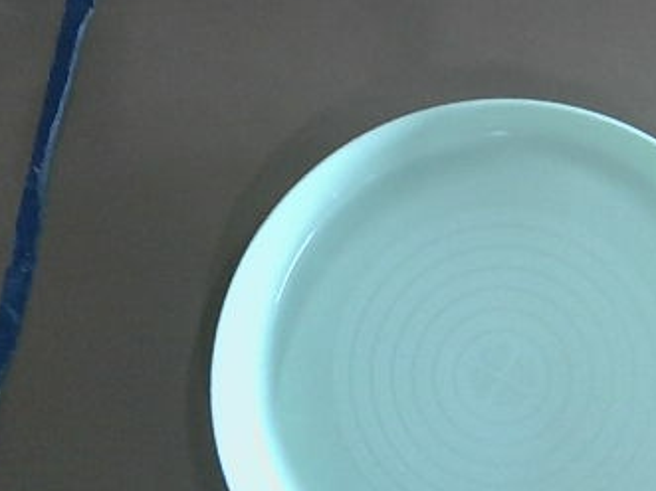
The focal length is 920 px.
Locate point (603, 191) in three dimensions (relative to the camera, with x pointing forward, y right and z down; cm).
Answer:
(29.1, 8.9, -1.7)

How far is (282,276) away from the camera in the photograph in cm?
31.1

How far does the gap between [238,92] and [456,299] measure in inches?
4.03

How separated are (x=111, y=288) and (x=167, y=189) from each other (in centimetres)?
3.9

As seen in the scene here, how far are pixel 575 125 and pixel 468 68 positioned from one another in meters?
0.042

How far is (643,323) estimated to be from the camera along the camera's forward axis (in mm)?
295

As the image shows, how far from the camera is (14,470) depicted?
1.119 feet

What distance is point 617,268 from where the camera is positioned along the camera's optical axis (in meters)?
0.294

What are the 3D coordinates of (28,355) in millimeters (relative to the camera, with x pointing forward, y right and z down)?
(338, -102, 37)

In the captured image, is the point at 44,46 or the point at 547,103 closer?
the point at 547,103

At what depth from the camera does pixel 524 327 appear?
11.87 inches

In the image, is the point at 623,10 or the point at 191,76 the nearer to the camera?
the point at 623,10

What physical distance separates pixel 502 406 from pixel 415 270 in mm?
54

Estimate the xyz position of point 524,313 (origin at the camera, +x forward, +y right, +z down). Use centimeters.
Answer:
(30.1, 6.5, 2.3)

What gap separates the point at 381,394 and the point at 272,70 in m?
0.116

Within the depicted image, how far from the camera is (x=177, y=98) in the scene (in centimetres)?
32.1

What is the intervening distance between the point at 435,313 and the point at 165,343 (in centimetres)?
9.4

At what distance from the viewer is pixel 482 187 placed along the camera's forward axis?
0.297m

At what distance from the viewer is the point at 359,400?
1.024 ft

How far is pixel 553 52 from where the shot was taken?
0.298 m

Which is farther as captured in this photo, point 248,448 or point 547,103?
point 248,448
